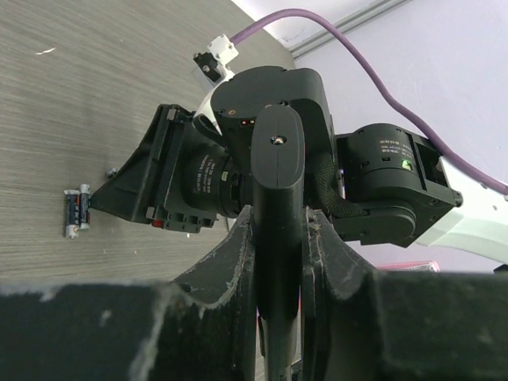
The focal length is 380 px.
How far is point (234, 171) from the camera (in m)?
0.286
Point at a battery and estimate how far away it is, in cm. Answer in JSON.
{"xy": [71, 194], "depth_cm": 33.5}
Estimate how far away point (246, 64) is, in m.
0.758
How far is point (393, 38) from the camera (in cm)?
95.5
